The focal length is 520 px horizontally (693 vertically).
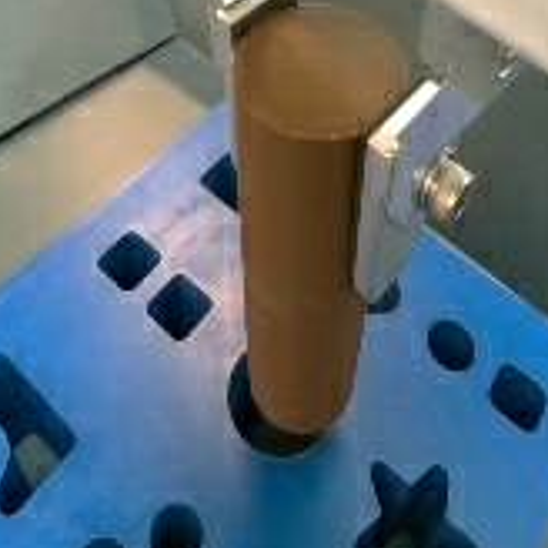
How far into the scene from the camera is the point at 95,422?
0.204m

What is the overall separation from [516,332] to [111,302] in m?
0.188

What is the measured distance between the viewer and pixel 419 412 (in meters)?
0.216

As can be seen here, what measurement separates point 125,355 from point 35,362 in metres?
0.036

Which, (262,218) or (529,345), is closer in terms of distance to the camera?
(262,218)

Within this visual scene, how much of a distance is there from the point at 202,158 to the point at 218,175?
1.1 centimetres

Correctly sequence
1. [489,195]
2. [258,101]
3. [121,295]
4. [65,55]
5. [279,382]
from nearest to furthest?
1. [258,101]
2. [279,382]
3. [121,295]
4. [489,195]
5. [65,55]

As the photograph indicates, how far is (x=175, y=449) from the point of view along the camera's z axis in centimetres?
20.0

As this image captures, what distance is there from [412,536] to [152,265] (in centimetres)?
15.6

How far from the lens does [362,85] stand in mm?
114

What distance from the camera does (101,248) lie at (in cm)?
25.1

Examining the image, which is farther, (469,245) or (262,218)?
(469,245)

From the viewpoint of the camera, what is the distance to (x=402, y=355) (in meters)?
0.231

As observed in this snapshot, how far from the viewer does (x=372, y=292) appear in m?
0.126

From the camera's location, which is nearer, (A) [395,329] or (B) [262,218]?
(B) [262,218]

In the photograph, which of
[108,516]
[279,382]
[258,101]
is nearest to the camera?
[258,101]

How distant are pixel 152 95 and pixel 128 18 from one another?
0.190 ft

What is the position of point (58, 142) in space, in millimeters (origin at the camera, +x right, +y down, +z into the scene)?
(-148, -68, 366)

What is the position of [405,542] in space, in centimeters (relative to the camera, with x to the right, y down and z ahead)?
(6.0, 9.2, 23.2)

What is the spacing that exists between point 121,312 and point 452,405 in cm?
14.7

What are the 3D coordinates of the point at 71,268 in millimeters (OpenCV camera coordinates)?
(-93, -2, 243)

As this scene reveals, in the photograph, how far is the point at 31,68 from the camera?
1.231 ft

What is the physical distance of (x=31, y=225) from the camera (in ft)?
1.063
